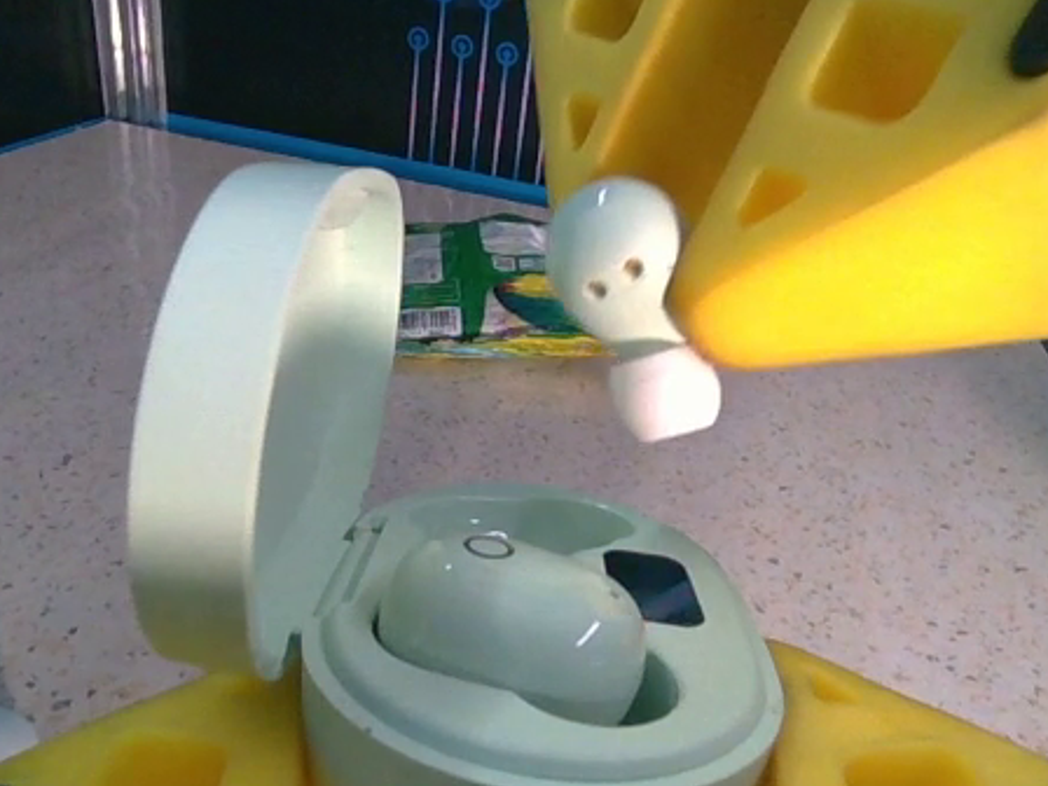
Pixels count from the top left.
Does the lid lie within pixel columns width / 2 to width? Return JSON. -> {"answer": "no"}
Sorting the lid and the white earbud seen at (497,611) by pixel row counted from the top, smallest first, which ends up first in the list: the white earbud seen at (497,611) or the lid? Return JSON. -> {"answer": "the lid"}
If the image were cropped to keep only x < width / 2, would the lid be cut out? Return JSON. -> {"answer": "no"}
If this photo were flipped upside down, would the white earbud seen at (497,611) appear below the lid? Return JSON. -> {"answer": "no"}
